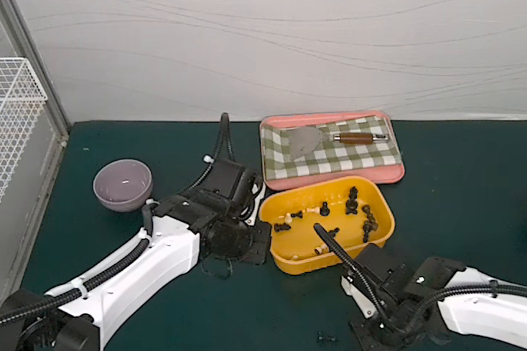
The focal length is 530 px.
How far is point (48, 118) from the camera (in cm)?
121.1
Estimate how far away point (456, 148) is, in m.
1.209
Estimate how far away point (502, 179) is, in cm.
115.1
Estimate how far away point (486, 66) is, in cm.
119.7
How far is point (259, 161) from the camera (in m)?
1.146
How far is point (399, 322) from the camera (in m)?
0.637
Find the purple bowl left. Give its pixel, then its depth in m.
(124, 184), 1.078 m
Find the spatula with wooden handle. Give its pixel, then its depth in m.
(302, 140), 1.192 m
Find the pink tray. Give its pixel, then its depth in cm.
(296, 151), 117.6 cm
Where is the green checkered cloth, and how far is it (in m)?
(327, 157), 1.169 m
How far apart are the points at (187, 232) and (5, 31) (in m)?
0.701
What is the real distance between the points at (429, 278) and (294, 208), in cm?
46.4
